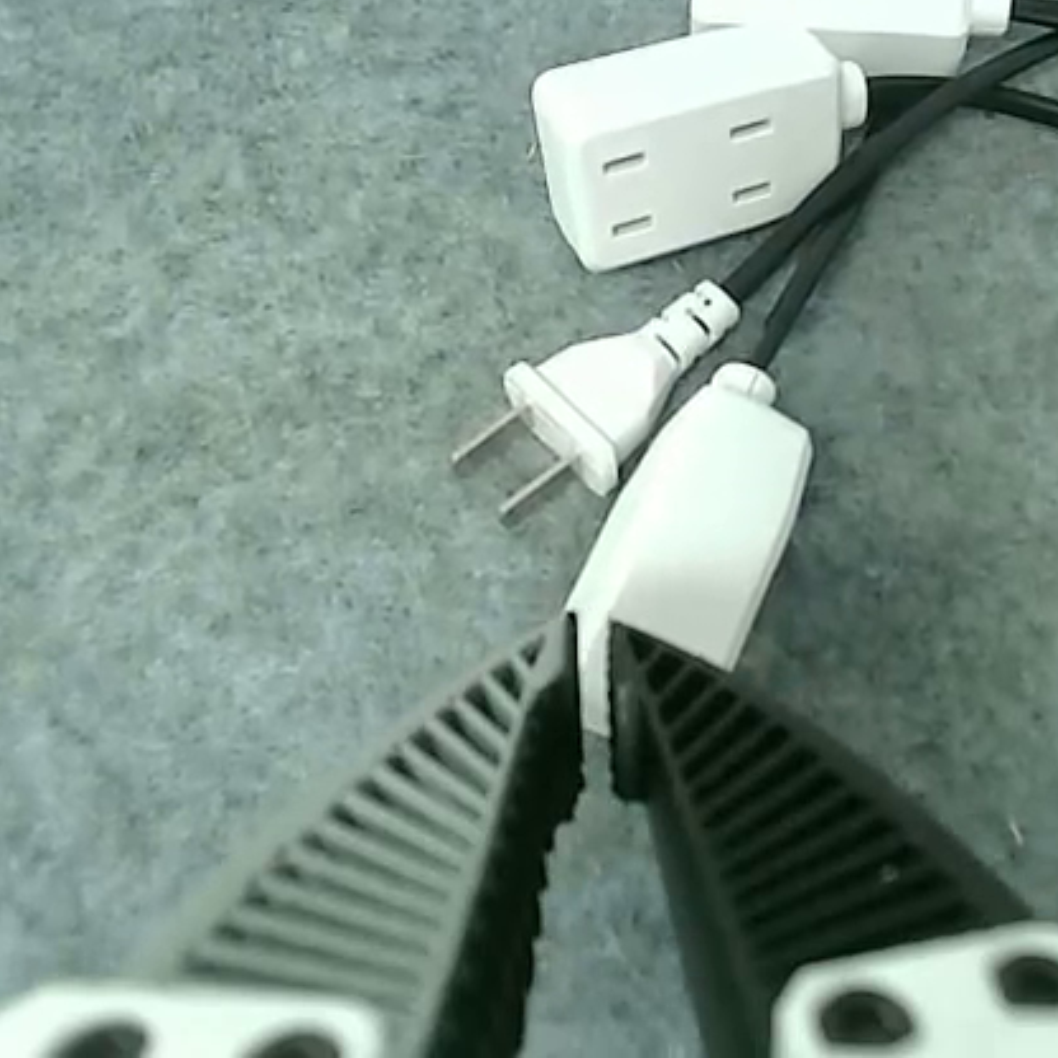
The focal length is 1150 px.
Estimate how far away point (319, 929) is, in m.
0.083
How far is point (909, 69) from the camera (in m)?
0.194
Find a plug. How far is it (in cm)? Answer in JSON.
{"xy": [690, 141], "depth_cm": 18.0}
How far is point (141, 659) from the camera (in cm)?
17.4
